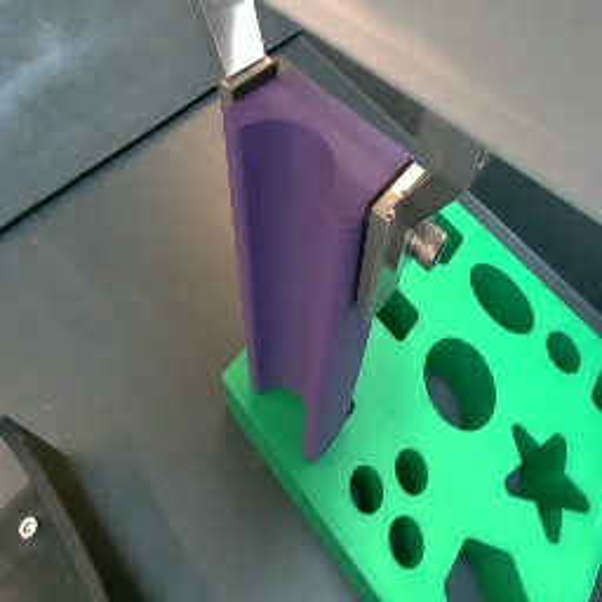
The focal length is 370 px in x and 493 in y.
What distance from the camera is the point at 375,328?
0.885 ft

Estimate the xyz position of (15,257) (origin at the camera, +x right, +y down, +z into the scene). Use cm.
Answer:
(-24.4, -2.8, 31.7)

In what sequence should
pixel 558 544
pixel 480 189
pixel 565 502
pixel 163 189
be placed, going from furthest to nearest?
pixel 480 189 → pixel 163 189 → pixel 565 502 → pixel 558 544

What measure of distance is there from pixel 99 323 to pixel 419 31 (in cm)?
30.3

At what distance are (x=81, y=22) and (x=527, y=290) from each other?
43.5 cm

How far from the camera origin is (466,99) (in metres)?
0.070

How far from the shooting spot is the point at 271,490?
268mm

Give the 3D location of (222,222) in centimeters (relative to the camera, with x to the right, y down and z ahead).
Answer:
(-6.9, -5.7, 35.3)

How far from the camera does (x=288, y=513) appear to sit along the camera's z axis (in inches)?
10.38

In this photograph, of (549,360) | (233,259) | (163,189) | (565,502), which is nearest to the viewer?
(565,502)

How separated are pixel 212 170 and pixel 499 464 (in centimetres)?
31.5

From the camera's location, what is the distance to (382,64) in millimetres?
79

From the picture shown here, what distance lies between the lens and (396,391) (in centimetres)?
25.3

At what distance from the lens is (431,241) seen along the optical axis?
0.108 meters

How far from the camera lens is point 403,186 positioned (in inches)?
4.36

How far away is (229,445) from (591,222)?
362mm

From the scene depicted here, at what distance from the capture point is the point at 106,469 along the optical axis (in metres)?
0.263

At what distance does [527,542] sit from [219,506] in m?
0.201

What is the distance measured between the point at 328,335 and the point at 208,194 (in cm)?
26.0

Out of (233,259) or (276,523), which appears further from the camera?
(233,259)

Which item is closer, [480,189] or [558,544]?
[558,544]

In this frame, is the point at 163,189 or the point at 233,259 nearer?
the point at 233,259

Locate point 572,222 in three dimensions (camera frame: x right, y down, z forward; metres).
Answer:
(0.269, -0.057, 0.351)
